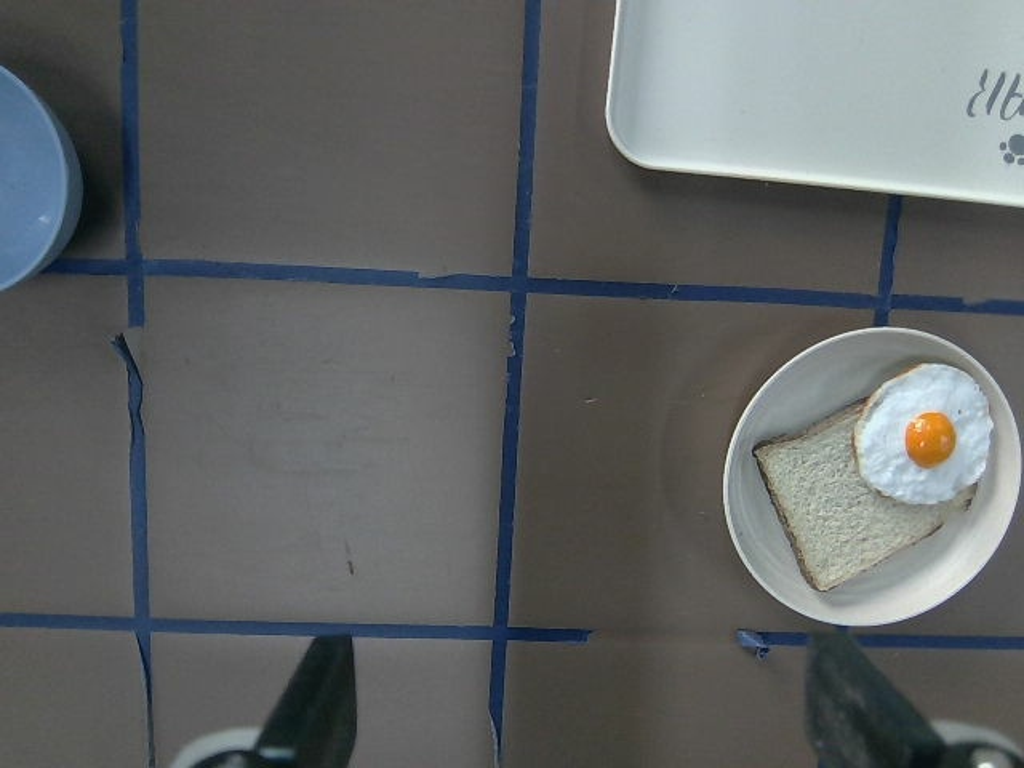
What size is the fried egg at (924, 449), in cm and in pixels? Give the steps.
True size ≈ 8.9 cm
Edge pixels: (924, 365), (924, 503)
Size in pixels = 503 − 365 = 138 px
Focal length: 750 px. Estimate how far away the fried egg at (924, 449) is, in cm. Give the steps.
Depth = focal length × true size / size in pixels = 750 × 8.9 / 138 = 48.4 cm
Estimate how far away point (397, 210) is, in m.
0.457
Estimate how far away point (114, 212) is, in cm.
44.8
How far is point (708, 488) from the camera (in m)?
0.507
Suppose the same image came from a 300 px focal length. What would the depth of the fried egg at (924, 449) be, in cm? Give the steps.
Depth = focal length × true size / size in pixels = 300 × 8.9 / 138 = 19.3 cm
